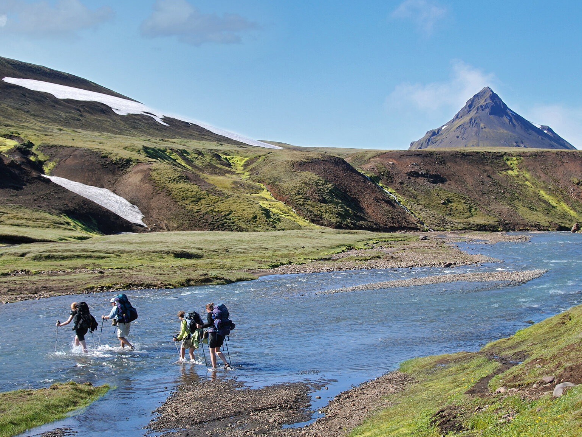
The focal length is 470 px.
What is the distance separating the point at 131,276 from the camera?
47.0m

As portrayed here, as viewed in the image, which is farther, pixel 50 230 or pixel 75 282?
pixel 50 230

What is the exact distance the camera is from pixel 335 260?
64.1m

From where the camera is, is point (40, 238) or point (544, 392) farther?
point (40, 238)

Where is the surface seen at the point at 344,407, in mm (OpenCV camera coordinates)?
(1804, 6409, 15932)

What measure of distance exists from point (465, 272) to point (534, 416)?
43.6 metres

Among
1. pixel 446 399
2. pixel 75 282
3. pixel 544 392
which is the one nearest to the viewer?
pixel 544 392

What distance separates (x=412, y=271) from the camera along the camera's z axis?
2105 inches

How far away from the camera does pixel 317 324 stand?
29.9 metres

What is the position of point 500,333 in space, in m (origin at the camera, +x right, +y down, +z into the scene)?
(11.71, 6.44, 26.16)

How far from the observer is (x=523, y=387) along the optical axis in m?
12.6

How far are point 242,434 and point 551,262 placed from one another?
55736mm

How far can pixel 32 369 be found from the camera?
2080 centimetres

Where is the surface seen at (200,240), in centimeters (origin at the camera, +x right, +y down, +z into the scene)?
(-1343, 331, 7072)

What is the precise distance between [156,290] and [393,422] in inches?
1320

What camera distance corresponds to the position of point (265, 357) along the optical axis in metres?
23.2

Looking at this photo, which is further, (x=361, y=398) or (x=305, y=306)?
(x=305, y=306)

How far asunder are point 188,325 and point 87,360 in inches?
205

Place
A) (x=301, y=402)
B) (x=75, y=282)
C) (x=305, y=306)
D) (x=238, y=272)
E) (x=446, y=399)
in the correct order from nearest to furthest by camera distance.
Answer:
(x=446, y=399) < (x=301, y=402) < (x=305, y=306) < (x=75, y=282) < (x=238, y=272)

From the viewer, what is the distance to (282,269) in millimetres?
55734

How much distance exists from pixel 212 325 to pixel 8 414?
27.9 feet

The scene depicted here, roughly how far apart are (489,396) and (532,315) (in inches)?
803

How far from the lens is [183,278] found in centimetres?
4691
